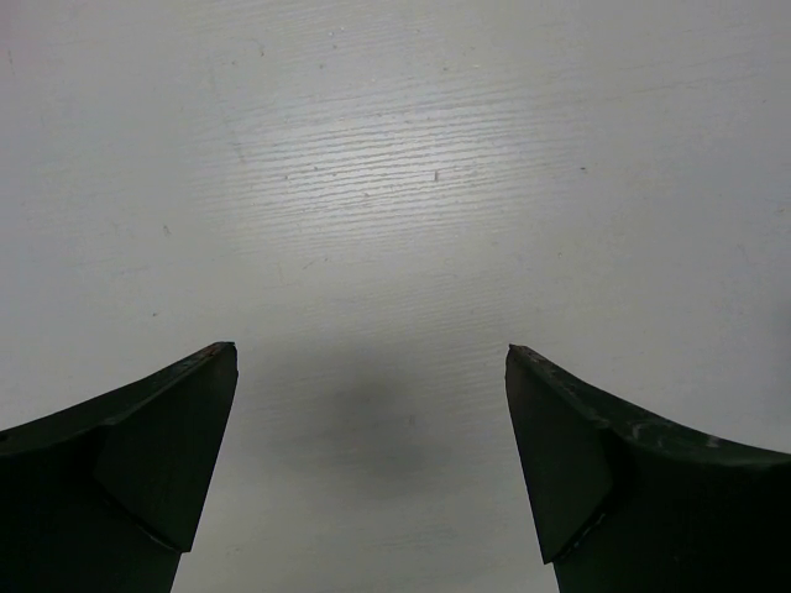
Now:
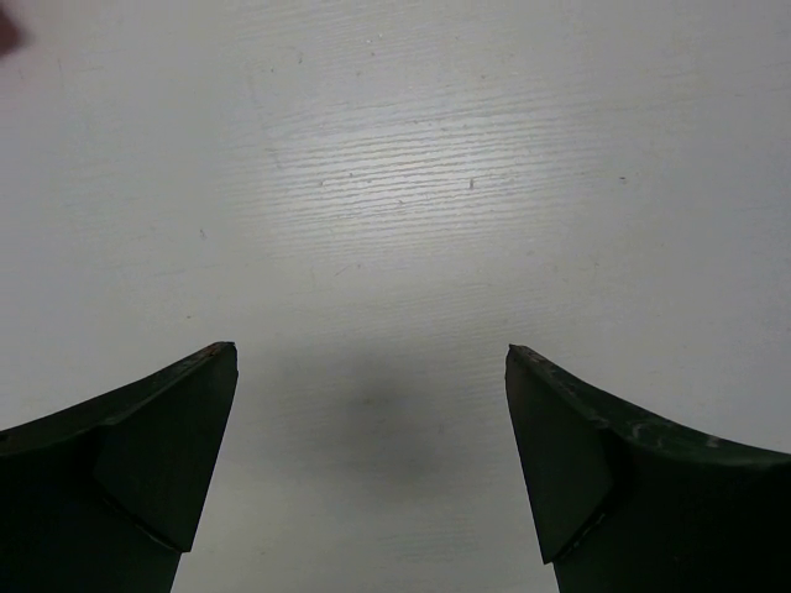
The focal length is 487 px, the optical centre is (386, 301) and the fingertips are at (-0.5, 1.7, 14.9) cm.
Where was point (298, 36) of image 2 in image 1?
[259, 28]
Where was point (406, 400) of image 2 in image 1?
[379, 393]
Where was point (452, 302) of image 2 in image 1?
[420, 293]
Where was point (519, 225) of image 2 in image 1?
[484, 216]
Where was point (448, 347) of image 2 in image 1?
[417, 339]
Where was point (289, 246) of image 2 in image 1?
[256, 241]
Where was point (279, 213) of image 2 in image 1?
[245, 207]
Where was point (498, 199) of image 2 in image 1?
[463, 191]
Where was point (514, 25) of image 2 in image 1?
[475, 18]
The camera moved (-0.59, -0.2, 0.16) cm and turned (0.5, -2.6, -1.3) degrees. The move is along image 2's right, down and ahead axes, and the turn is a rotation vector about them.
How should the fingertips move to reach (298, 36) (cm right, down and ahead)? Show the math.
Same point in image 1: (259, 28)
Lens distortion: small
Without the rotation = (259, 28) rotated by (-0.5, 2.6, 1.3) degrees = (289, 34)
Parallax in x = 289 − 298 = -9 px, too small to triangulate
Depth by eye ≈ 28.4 cm
Right of the camera ≈ -5.2 cm
Down from the camera ≈ -15.6 cm
Offset = (right, down, depth) − fingertips = (-5.2, -15.6, 28.4) − (-0.5, 1.7, 14.9) = (-4.7, -17.3, 13.5) cm
If I closed now, would that point be between the fingertips? no
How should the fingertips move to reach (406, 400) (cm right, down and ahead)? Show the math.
Same point in image 1: (379, 393)
Lens distortion: small
Without the rotation = (379, 393) rotated by (-0.5, 2.6, 1.3) degrees = (399, 398)
Parallax in x = 399 − 406 = -7 px, too small to triangulate
Depth by eye ≈ 30.3 cm
Right of the camera = (x − centre x) × depth ÷ focal length = (406 − 386) × 30.3 ÷ 487 = 1.2 cm
Down from the camera = (y − centre y) × depth ÷ focal length = (400 − 301) × 30.3 ÷ 487 = 6.2 cm
Offset = (right, down, depth) − fingertips = (1.2, 6.2, 30.3) − (-0.5, 1.7, 14.9) = (1.7, 4.5, 15.4) cm
If I closed now, would that point be between the fingertips? no
